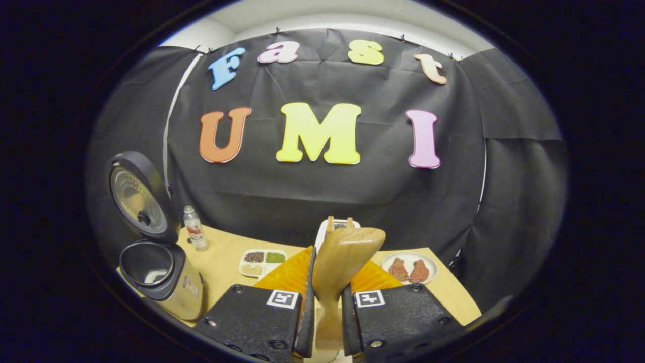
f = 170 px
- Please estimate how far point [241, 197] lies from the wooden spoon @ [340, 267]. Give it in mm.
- About 716 mm apart.
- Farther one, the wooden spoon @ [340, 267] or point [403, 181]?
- My answer is point [403, 181].
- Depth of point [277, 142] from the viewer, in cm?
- Roughly 65 cm from the viewpoint.
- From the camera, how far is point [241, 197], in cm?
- Looks like 67 cm.
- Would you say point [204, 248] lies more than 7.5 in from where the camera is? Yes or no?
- Yes
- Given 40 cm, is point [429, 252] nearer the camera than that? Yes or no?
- No
